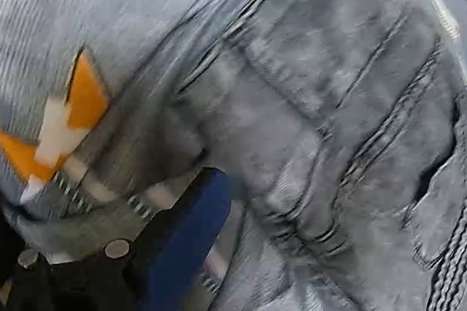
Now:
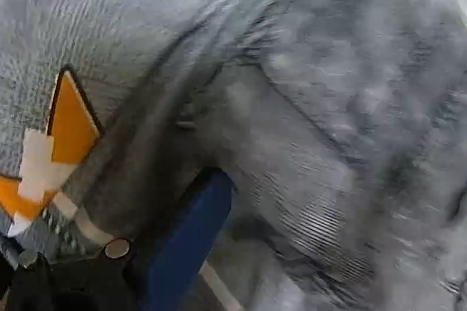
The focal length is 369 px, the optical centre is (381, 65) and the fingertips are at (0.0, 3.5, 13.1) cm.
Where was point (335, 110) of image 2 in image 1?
[306, 89]
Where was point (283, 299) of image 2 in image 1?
[263, 260]
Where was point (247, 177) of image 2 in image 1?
[230, 144]
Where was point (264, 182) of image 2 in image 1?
[244, 149]
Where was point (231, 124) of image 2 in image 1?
[217, 98]
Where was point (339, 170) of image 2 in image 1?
[310, 141]
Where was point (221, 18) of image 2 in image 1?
[210, 12]
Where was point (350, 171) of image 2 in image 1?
[320, 142]
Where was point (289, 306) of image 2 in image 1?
[268, 268]
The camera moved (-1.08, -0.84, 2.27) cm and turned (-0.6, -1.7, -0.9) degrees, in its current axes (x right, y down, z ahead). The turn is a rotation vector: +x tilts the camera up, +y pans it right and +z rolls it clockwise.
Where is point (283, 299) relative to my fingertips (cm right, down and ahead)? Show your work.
In image 1: (263, 260)
Lens distortion: too large to triangulate
Depth by eye ≈ 12.5 cm
Right of the camera ≈ -4.0 cm
Down from the camera ≈ 9.6 cm
Offset = (right, down, depth) - fingertips = (-4.0, 9.6, 12.5) - (0.0, 3.5, 13.1) = (-4.0, 6.1, -0.6) cm
Is that point where the fingertips would close? no
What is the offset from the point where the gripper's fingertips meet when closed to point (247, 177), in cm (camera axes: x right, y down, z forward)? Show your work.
In image 1: (230, 144)
Lens distortion: significant, but it mostly cancels in the depth
Corrected for the turn = (230, 144) rotated by (0.6, 1.7, 0.9) degrees = (242, 137)
Parallax in y = 137 - 177 = -40 px
Pixels from centre = 137 - 65 = 72 px
Depth = (focal length · move down - pixels from centre · move ahead) / parallax = (369 · (-0.84) - 72 · 2.27) / (-40) = (-309.96 - 163.44) / (-40) = -473.4 / (-40) = 11.8 cm
Right of the camera ≈ -4.7 cm
Down from the camera ≈ 3.9 cm
Offset = (right, down, depth) - fingertips = (-4.7, 3.9, 11.8) - (0.0, 3.5, 13.1) = (-4.7, 0.4, -1.3) cm
Is that point where the fingertips would close? maybe
